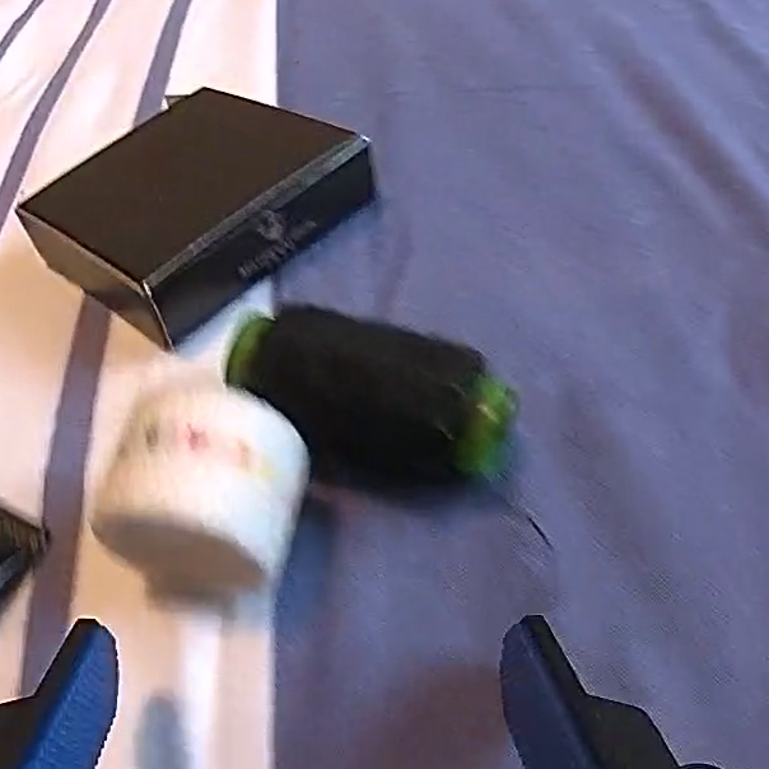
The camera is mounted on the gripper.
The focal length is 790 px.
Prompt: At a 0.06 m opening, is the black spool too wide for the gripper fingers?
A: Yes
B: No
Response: B

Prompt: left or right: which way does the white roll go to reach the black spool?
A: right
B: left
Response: A

